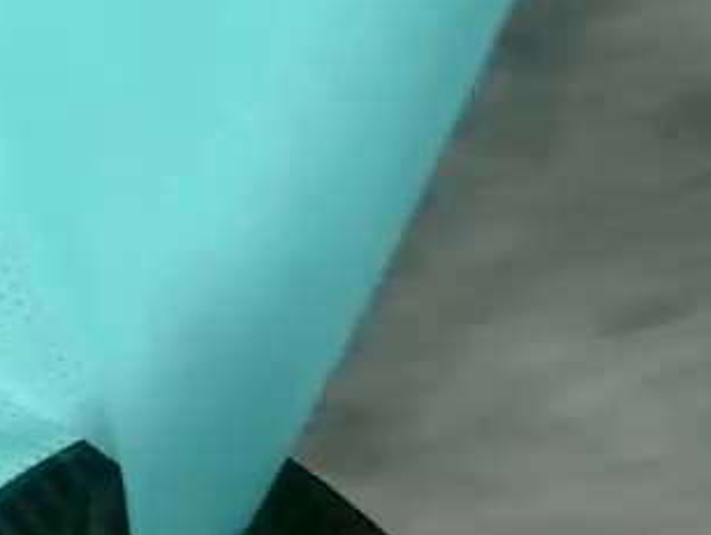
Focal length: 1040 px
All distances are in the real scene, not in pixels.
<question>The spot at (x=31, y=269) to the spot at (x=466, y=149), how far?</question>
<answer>~5.8 cm</answer>
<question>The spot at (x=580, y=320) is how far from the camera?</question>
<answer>~14.9 cm</answer>
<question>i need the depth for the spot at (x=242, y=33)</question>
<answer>~11.2 cm</answer>
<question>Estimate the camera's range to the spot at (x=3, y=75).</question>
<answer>~11.9 cm</answer>
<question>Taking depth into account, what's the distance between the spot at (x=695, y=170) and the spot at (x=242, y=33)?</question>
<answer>~6.1 cm</answer>
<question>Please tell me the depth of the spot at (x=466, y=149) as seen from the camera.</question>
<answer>~13.8 cm</answer>
